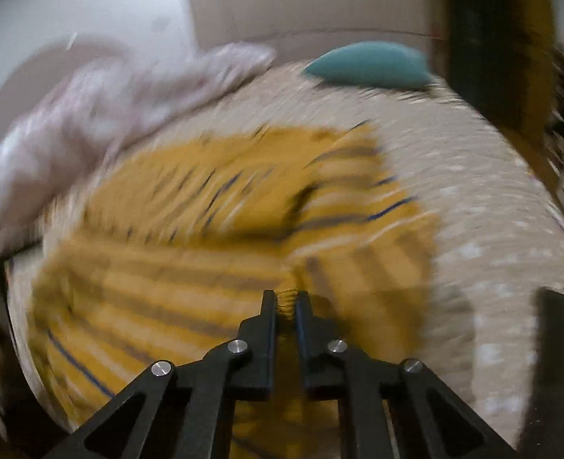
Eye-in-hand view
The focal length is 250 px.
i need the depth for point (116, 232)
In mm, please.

269 millimetres

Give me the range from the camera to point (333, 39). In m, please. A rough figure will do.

1.59 metres

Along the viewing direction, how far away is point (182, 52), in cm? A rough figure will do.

172 centimetres

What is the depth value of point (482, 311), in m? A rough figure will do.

0.13 metres

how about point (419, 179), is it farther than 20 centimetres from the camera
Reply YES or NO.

YES

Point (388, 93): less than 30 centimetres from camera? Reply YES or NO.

NO

